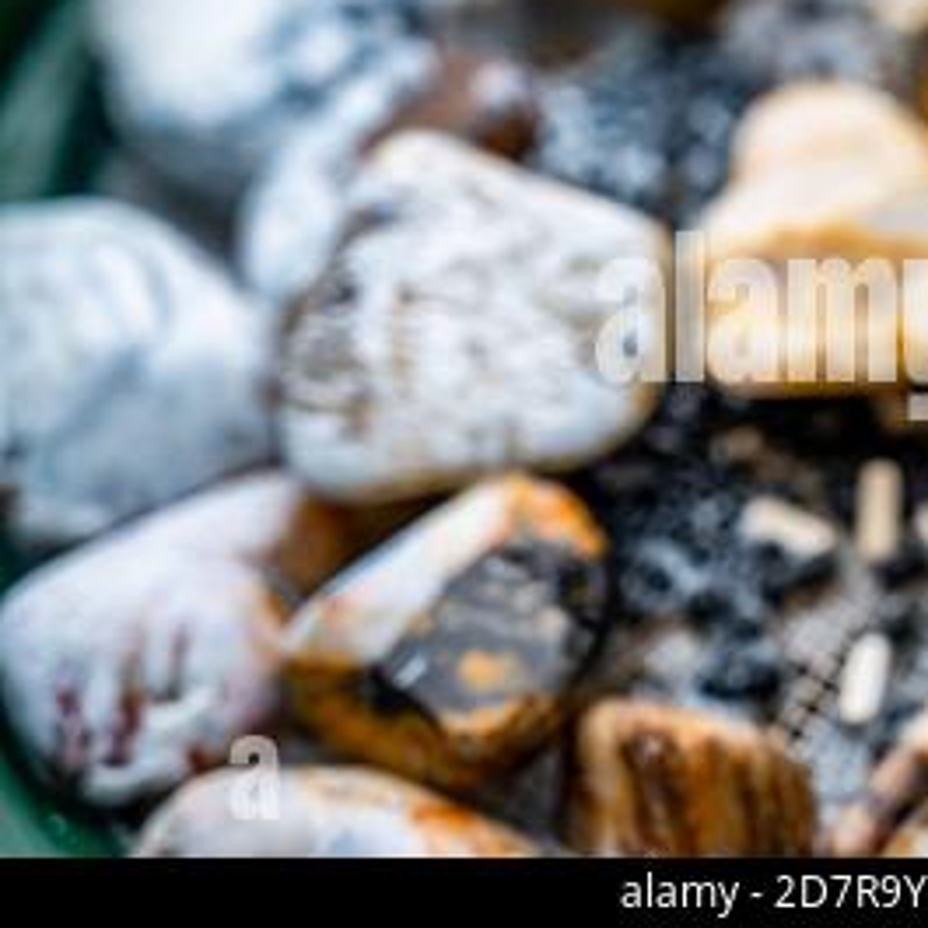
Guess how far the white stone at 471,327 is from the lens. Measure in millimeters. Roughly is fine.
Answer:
about 348 millimeters
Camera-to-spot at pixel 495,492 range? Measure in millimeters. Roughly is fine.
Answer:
about 338 millimeters
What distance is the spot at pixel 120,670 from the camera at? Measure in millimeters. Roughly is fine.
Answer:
about 332 millimeters
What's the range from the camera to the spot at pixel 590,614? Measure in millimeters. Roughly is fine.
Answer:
about 336 millimeters
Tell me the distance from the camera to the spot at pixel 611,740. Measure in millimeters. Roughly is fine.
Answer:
about 330 millimeters
